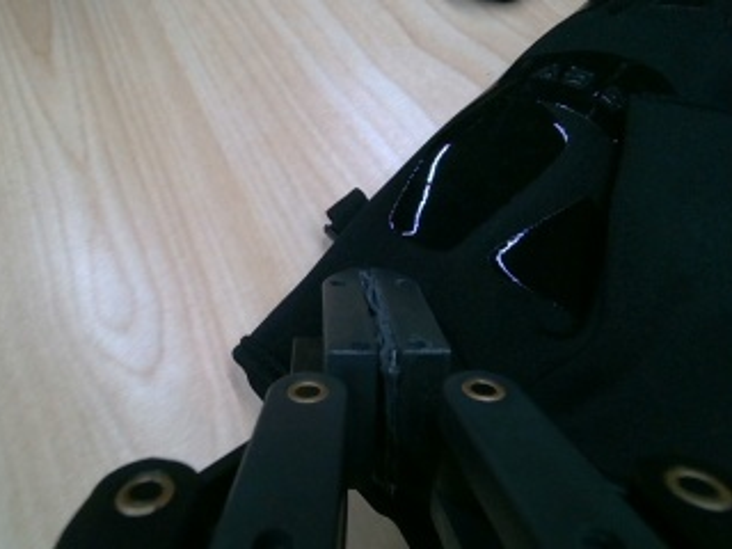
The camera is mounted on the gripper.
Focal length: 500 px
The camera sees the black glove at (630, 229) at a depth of 0.113 m.
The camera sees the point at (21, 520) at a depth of 0.098 m.
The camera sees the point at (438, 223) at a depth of 0.116 m.
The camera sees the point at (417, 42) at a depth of 0.158 m.
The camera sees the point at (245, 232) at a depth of 0.128 m.
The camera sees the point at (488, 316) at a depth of 0.103 m.
